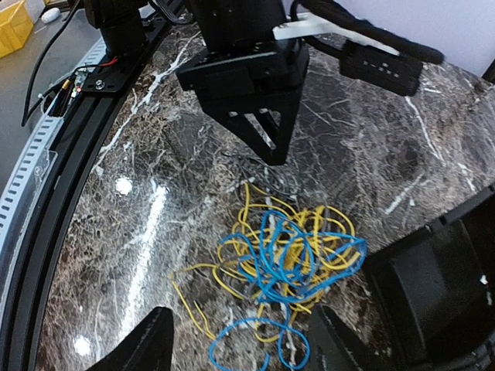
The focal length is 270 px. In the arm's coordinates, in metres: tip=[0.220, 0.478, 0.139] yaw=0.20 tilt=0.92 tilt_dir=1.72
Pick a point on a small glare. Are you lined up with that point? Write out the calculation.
Small glare: pixel (81, 343)
Spot straight below the gripper: (233, 316)
Offset right in the picture ≈ -0.139 m
Offset up in the picture ≈ -0.040 m
Picture right, in the arm's axes = (cos(yaw), sin(yaw)) = (cos(0.20), sin(0.20)) = (0.980, 0.199)
Picture up, in the arm's axes = (-sin(yaw), cos(yaw)) = (-0.199, 0.980)
Move = offset right × picture right + offset up × picture up = -0.139 × (0.980, 0.199) + (-0.040) × (-0.199, 0.980) = (-0.128, -0.067) m
Goal = tip + move = (0.220, 0.478) + (-0.128, -0.067) = (0.092, 0.411) m
Distance to move = √((-0.128)² + (-0.067)²) = 0.144 m
Lined up (within 0.02 m)? 0.144 ≥ 0.02, so no
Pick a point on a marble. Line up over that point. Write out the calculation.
Marble: pixel (394, 160)
Spot straight below the gripper: (233, 316)
Offset right in the picture ≈ 0.189 m
Offset up in the picture ≈ 0.156 m
Picture right, in the arm's axes = (cos(yaw), sin(yaw)) = (cos(0.20), sin(0.20)) = (0.980, 0.199)
Picture up, in the arm's axes = (-sin(yaw), cos(yaw)) = (-0.199, 0.980)
Move = offset right × picture right + offset up × picture up = 0.189 × (0.980, 0.199) + 0.156 × (-0.199, 0.980) = (0.154, 0.190) m
Goal = tip + move = (0.220, 0.478) + (0.154, 0.190) = (0.374, 0.668) m
Distance to move = √(0.154² + 0.190²) = 0.245 m
Lined up before moving (within 0.02 m)? 0.245 ≥ 0.02, so no
